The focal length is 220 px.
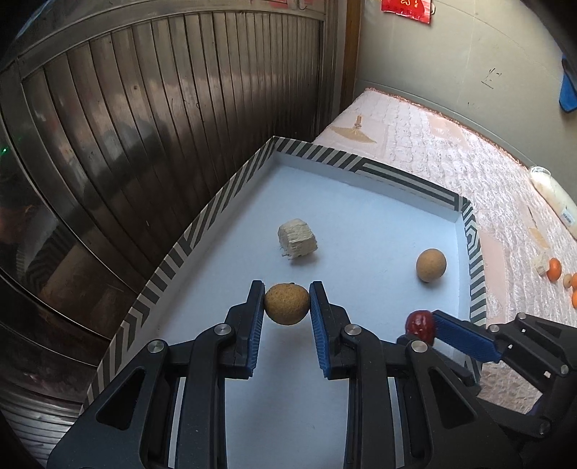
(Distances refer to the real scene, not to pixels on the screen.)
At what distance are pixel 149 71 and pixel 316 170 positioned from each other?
0.206 metres

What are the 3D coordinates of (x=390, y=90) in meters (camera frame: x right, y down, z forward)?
(0.360, -0.499, 0.582)

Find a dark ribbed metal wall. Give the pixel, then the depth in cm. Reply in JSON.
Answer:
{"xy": [144, 108], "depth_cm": 15.6}

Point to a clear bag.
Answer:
[551, 194]

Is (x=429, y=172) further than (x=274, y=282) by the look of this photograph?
Yes

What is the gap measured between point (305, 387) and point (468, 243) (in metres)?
0.185

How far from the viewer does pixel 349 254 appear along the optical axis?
0.175 metres

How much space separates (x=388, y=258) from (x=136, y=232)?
0.835 ft

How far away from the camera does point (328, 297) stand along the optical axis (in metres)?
0.153

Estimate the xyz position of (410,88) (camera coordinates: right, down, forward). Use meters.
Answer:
(0.425, -0.499, 0.541)

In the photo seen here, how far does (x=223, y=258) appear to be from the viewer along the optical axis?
17.3 cm

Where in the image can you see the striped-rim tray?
(329, 301)

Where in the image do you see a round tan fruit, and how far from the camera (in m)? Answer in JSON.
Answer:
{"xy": [287, 303], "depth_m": 0.107}

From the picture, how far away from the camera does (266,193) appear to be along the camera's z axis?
0.217 metres

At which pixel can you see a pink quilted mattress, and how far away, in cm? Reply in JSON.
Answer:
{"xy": [468, 162], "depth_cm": 28.4}

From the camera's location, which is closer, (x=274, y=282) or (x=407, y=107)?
(x=274, y=282)

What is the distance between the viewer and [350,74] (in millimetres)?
574

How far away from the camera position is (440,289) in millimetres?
152

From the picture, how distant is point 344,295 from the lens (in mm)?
154

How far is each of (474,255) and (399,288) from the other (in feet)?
0.259

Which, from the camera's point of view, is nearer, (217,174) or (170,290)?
(170,290)

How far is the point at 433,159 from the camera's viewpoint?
0.903 ft
